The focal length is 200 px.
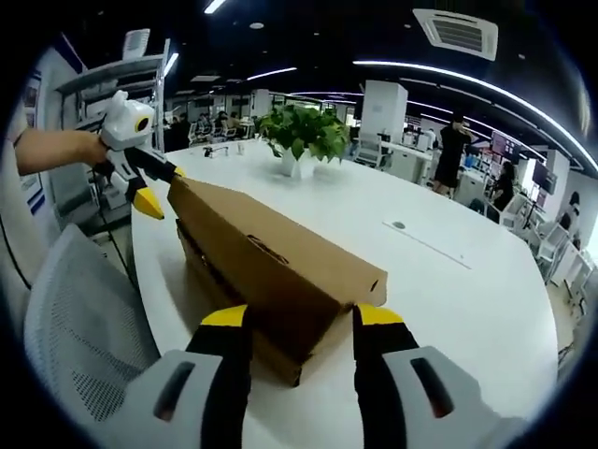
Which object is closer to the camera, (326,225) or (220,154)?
(326,225)

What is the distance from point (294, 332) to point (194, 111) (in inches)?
281.65

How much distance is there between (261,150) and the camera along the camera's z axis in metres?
1.308

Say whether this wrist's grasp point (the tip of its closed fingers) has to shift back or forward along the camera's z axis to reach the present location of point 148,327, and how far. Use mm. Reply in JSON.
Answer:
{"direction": "forward", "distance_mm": 66}

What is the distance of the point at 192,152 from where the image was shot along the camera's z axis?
1263mm

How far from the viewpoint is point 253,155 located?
1.135 meters

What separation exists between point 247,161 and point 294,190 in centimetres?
48.0

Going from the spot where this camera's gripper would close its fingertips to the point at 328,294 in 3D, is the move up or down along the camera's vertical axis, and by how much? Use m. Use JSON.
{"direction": "up", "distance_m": 0.018}

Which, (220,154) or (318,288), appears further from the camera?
(220,154)

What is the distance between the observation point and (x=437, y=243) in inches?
17.43

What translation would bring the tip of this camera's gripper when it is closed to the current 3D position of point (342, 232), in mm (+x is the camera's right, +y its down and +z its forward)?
(91, -29, 333)

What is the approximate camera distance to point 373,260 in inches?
14.72

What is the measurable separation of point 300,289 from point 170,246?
37.5 cm

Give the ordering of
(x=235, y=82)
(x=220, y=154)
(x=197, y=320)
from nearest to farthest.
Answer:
(x=197, y=320) < (x=220, y=154) < (x=235, y=82)

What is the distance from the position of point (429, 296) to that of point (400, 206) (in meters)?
0.417

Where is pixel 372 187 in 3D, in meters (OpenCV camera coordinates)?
(0.306, -0.141, 0.781)

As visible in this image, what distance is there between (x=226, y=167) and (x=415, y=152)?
321.1 cm

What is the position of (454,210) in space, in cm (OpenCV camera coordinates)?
(68.4, -4.5, 67.1)

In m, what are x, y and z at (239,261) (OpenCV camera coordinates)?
(-0.043, 0.029, 0.134)

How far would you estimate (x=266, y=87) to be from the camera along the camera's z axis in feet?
18.387

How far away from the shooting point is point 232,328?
82 mm

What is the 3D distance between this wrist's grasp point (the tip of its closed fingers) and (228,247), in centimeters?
7.7

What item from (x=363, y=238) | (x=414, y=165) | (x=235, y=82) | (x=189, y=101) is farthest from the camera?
(x=235, y=82)

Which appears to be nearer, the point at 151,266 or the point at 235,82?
the point at 151,266

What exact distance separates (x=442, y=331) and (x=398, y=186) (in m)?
0.753

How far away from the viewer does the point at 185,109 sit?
4.939 metres

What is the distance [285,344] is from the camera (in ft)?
0.336
